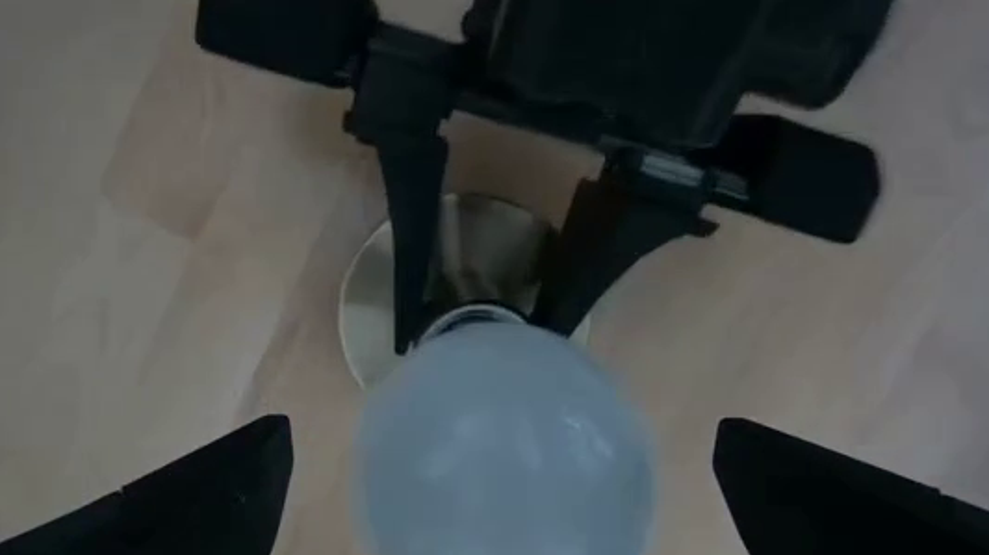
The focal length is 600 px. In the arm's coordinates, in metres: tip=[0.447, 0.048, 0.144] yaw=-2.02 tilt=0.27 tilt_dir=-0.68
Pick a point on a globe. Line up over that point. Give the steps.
Globe: pixel (505, 472)
Spot straight below the gripper: (500, 439)
Gap right in the image: about 0.000 m
Gap up in the image: about -0.004 m
Image right, in the arm's axes = (cos(yaw), sin(yaw)) = (cos(-2.02), sin(-2.02)) = (-0.434, -0.901)
Image up, in the arm's axes = (-sin(yaw), cos(yaw)) = (0.901, -0.434)
Move = gap right * image right + gap up * image up = 0.000 * (-0.434, -0.901) + (-0.004) * (0.901, -0.434) = (-0.004, 0.002) m
New position = tip + move = (0.447, 0.048) + (-0.004, 0.002) = (0.443, 0.050) m
Length of the move = sqrt((-0.004)^2 + 0.002^2) = 0.004 m
Lined up before moving (within 0.02 m)? 0.004 < 0.02, so yes
